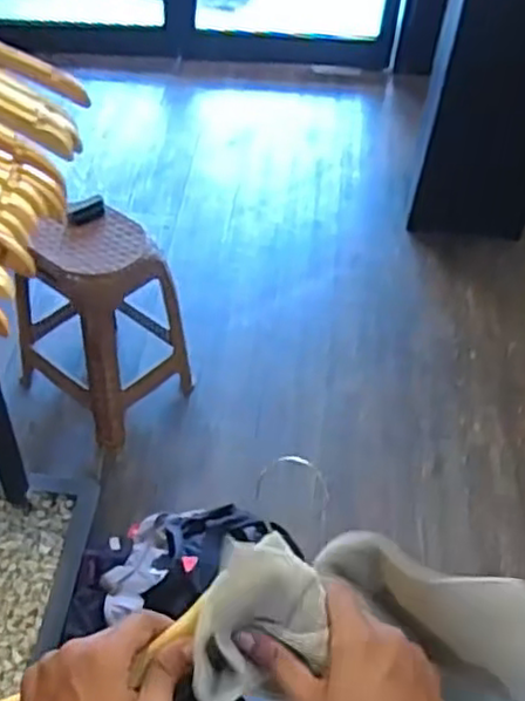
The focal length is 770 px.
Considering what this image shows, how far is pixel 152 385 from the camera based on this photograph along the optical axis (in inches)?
82.15

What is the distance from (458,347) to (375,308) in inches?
10.59

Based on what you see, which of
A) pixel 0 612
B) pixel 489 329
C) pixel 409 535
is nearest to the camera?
pixel 0 612

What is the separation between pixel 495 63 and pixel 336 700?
2.28 metres

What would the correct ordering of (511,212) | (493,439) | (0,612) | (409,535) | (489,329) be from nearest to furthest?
(0,612)
(409,535)
(493,439)
(489,329)
(511,212)

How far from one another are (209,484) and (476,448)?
69.7 centimetres

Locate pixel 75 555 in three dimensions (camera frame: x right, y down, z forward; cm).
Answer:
(-40.7, 44.4, 161.5)

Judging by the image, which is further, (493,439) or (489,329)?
(489,329)

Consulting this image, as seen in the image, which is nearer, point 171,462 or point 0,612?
point 0,612

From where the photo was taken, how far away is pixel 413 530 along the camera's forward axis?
1.88 metres

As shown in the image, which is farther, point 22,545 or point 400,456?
point 400,456

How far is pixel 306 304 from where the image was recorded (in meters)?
2.40

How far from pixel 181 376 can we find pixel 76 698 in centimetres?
168.6

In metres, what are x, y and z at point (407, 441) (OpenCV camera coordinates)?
(0.371, 0.242, 2.032)

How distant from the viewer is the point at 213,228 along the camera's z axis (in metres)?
2.64

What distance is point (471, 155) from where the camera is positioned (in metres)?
2.55

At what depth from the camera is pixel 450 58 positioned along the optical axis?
7.929 feet

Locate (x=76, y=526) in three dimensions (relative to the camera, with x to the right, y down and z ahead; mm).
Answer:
(-416, 393, 1670)

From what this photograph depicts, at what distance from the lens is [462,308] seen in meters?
2.42

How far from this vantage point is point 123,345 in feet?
7.13

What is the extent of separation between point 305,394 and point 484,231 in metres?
0.92

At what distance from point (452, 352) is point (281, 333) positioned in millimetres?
486

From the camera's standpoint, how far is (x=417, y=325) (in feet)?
7.76
